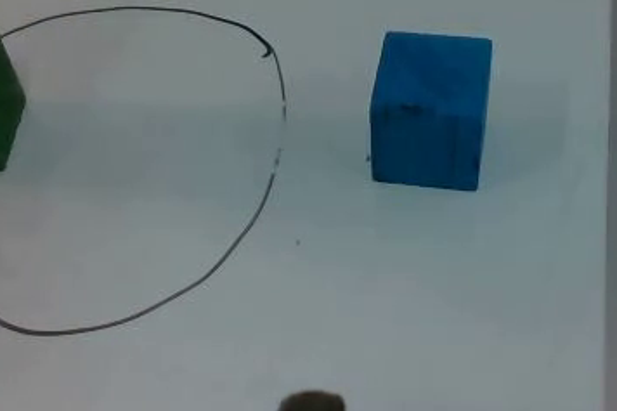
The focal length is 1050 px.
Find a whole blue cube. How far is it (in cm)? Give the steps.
Position in the image: (428, 111)
Edges: (421, 184), (435, 36)
Apparent size = √((435 − 421)² + (184 − 36)²) = 149 px
Physical size ≈ 6.6 cm
Distance = focal length × physical size / apparent size = 1050 × 6.6 / 149 = 46.5 cm
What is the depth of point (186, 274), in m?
0.453
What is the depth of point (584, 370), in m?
0.414
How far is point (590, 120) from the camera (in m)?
0.503
